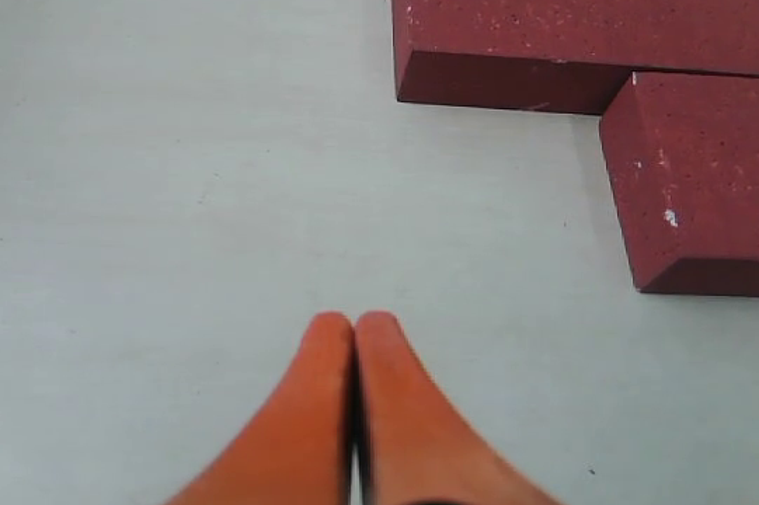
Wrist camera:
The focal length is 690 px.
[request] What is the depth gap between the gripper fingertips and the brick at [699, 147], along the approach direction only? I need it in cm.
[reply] 26.0 cm
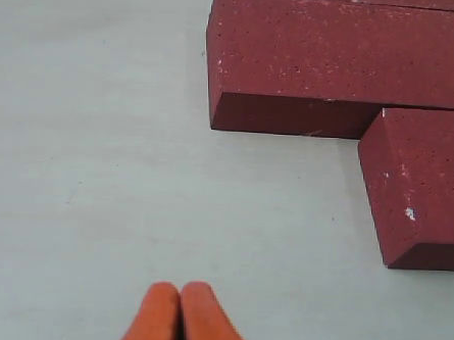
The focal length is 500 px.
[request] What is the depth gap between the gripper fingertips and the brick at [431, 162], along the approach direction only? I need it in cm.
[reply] 26.0 cm
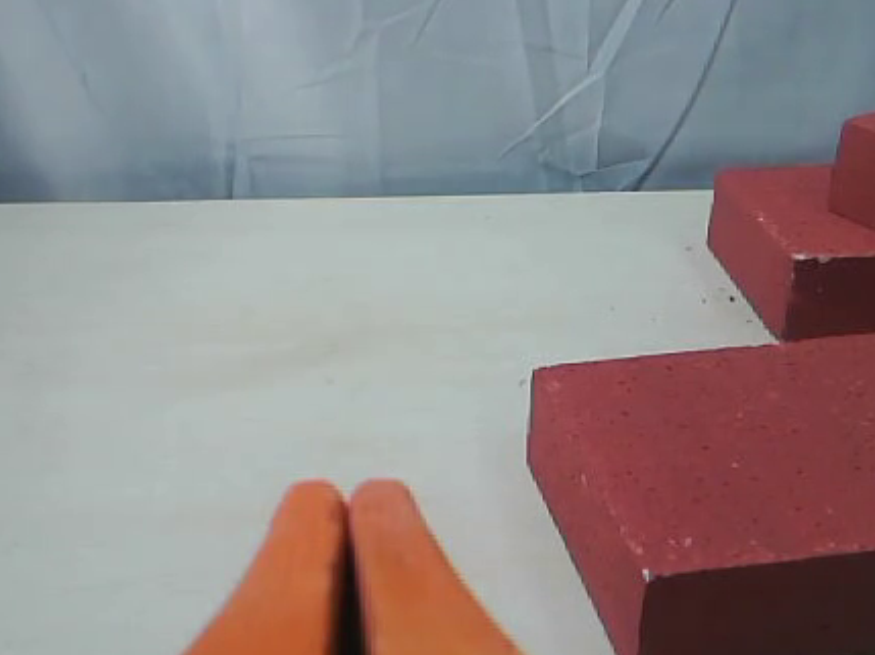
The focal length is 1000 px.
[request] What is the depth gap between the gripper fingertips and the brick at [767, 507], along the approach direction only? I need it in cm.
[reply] 18.4 cm
